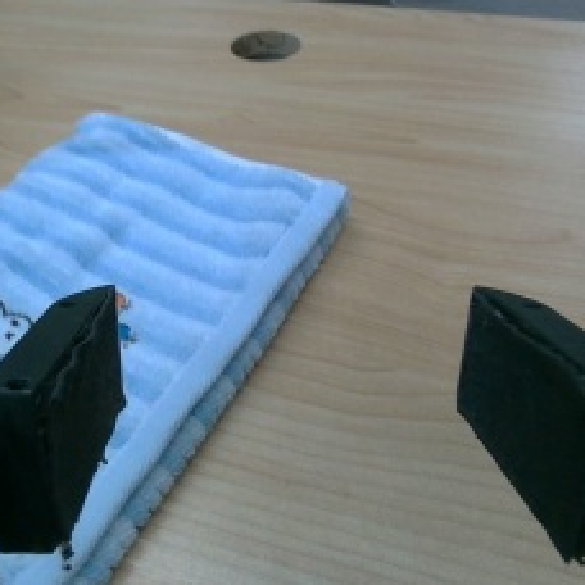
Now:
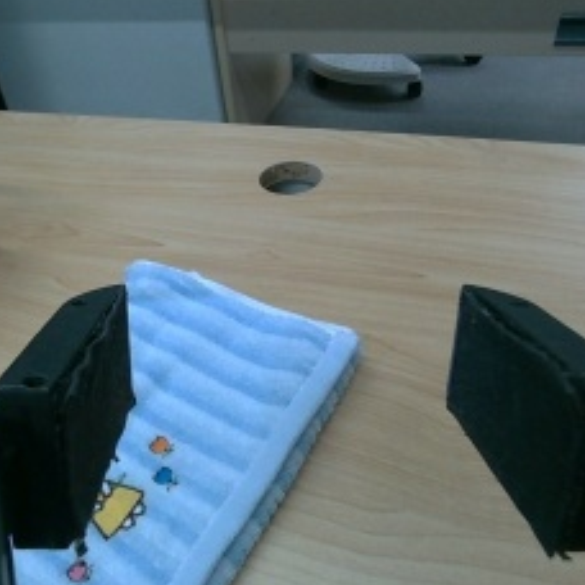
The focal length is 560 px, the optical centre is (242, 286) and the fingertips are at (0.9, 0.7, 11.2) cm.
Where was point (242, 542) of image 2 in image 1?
[213, 399]
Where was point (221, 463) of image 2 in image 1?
[189, 317]
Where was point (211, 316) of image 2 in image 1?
[177, 170]
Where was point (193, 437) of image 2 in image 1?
[155, 292]
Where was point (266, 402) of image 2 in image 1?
[240, 255]
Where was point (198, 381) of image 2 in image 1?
[161, 235]
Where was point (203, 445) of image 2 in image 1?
[167, 300]
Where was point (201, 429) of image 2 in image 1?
[164, 284]
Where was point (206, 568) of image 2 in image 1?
[170, 426]
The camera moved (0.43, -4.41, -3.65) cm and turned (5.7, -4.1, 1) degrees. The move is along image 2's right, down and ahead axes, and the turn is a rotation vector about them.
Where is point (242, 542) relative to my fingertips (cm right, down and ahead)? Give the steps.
In image 1: (213, 399)
Lens distortion: small
Corrected for the turn = (213, 399) rotated by (-5.7, 4.1, -1) degrees = (255, 458)
Disparity in y = 458 - 542 = -84 px
Pixels from centre = 458 - 286 = 172 px
Depth = (focal length × move down - pixels from centre × move ahead) / disparity = (560 × (-4.41) - 172 × (-3.65)) / (-84) = (-2469.6 - (-627.8)) / (-84) = -1841.8 / (-84) = 21.9 cm
Right of the camera = (x - centre x) × depth / focal length = (242 - 242) × 21.9 / 560 = 0.0 cm
Down from the camera = (y - centre y) × depth / focal length = (542 - 286) × 21.9 / 560 = 10.0 cm
Offset = (right, down, depth) - fingertips = (0.0, 10.0, 21.9) - (0.9, 0.7, 11.2) = (-0.9, 9.3, 10.7) cm
Would closing now pinch that exact spot? no
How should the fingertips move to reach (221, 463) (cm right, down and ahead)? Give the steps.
In image 1: (189, 317)
Lens distortion: small
Corrected for the turn = (189, 317) rotated by (-5.7, 4.1, -1) degrees = (230, 374)
Disparity in y = 374 - 463 = -89 px
Pixels from centre = 374 - 286 = 88 px
Depth = (focal length × move down - pixels from centre × move ahead) / disparity = (560 × (-4.41) - 88 × (-3.65)) / (-89) = (-2469.6 - (-321.2)) / (-89) = -2148.4 / (-89) = 24.1 cm
Right of the camera = (x - centre x) × depth / focal length = (221 - 242) × 24.1 / 560 = -0.9 cm
Down from the camera = (y - centre y) × depth / focal length = (463 - 286) × 24.1 / 560 = 7.6 cm
Offset = (right, down, depth) - fingertips = (-0.9, 7.6, 24.1) - (0.9, 0.7, 11.2) = (-1.8, 6.9, 12.9) cm
Would closing now pinch that exact spot? no
